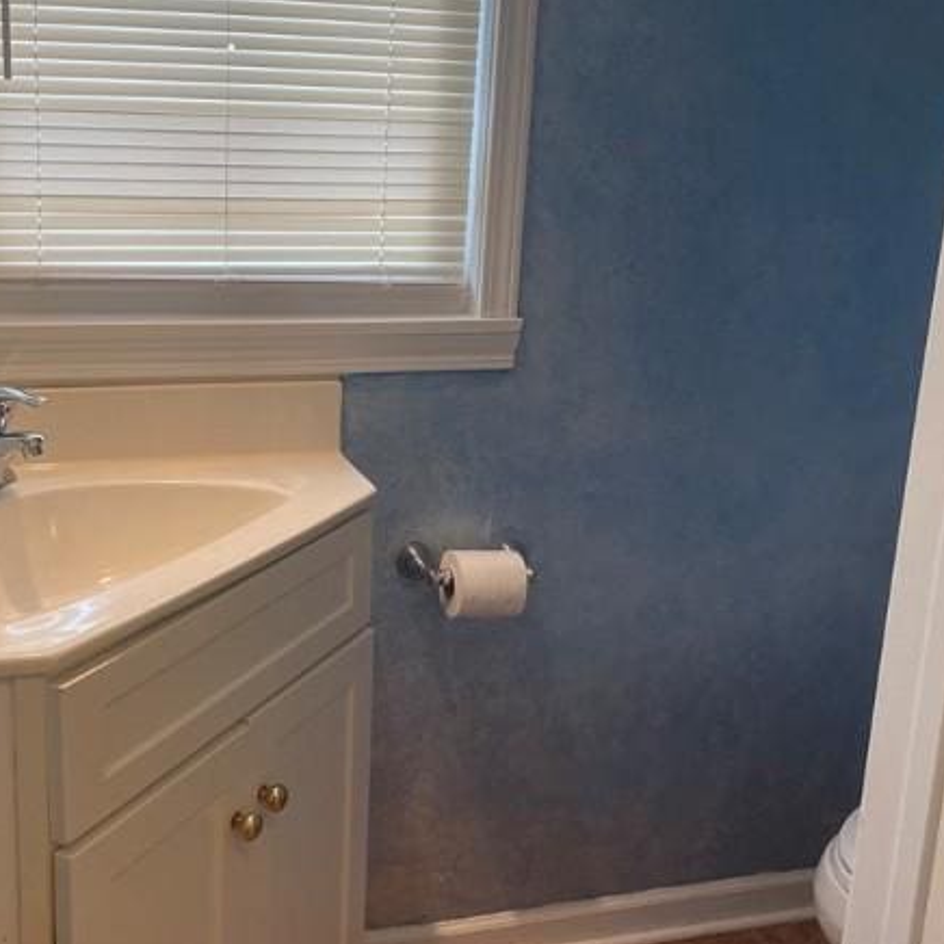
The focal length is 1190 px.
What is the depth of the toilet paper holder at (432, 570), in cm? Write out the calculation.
Endpoints: (396, 568), (533, 571)
Physical size: about 20.8 cm
Apparent size = sqrt((533 - 396)^2 + (571 - 568)^2) = 137 px
Distance from the camera = focal length * physical size / apparent size = 1190 * 20.8 / 137 = 180.7 cm
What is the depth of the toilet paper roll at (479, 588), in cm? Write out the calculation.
Endpoints: (437, 576), (532, 576)
Physical size: about 13.7 cm
Apparent size = 532 - 437 = 95 px
Distance from the camera = focal length * physical size / apparent size = 1190 * 13.7 / 95 = 171.6 cm
